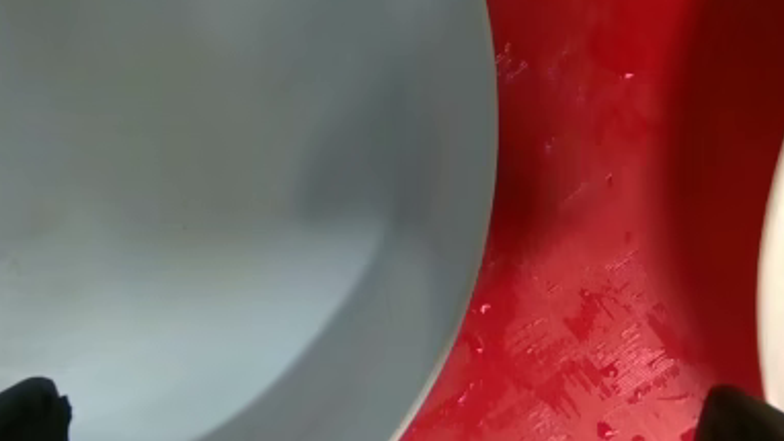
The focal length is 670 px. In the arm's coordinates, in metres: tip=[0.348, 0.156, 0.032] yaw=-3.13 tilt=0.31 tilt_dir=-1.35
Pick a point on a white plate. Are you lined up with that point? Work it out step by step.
White plate: at (111, 177)
Where the gripper would land: (389, 329)
Gap right in the image ≈ -0.055 m
Gap up in the image ≈ 0.029 m
Image right, in the arm's axes = (cos(yaw), sin(yaw)) = (cos(-3.13), sin(-3.13)) = (-1.000, -0.012)
Image up, in the arm's axes = (-sin(yaw), cos(yaw)) = (0.012, -1.000)
Move = gap right × image right + gap up × image up = -0.055 × (-1.000, -0.012) + 0.029 × (0.012, -1.000) = (0.055, -0.028) m
Goal = tip + move = (0.348, 0.156) + (0.055, -0.028) = (0.403, 0.128) m
Distance to move = √(0.055² + (-0.028)²) = 0.062 m
Lined up (within 0.02 m)? 0.062 ≥ 0.02, so no
